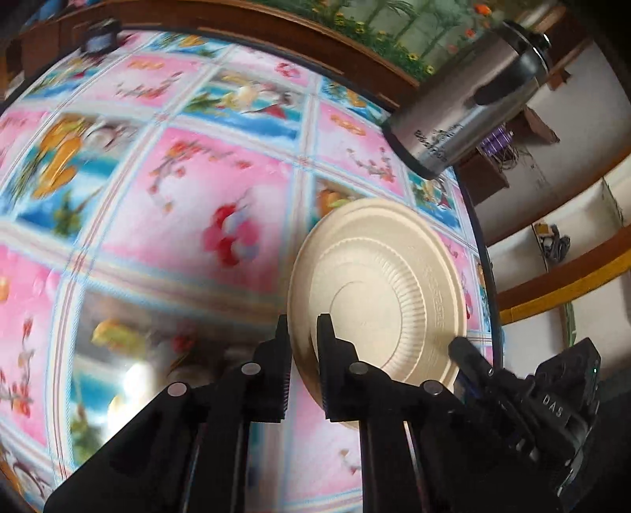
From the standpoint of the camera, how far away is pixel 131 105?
158 millimetres

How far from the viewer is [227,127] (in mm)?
196

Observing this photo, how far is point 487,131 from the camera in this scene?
0.230 meters

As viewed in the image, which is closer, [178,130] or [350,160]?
[178,130]

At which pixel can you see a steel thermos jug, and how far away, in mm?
[469,98], 200 mm

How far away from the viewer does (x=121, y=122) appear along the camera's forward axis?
14.8 cm

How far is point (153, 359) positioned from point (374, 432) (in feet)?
0.394

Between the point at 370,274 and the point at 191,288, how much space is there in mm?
128

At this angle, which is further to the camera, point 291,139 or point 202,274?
point 291,139

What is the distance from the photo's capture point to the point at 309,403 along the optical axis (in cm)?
14.0

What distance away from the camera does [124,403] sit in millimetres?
91

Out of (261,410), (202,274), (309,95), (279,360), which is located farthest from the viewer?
(309,95)

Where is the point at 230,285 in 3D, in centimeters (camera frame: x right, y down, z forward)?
(-4.6, 1.7, 14.7)

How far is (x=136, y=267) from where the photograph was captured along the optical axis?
0.124 metres

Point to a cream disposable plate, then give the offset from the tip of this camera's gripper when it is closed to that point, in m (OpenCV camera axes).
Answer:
[378, 292], offset (0.059, -0.008, 0.051)

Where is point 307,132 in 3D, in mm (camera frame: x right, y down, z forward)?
(5, -138, 241)

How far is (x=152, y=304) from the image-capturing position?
12.1cm

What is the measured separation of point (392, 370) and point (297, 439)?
8.9 cm

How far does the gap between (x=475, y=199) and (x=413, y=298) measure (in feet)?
4.897
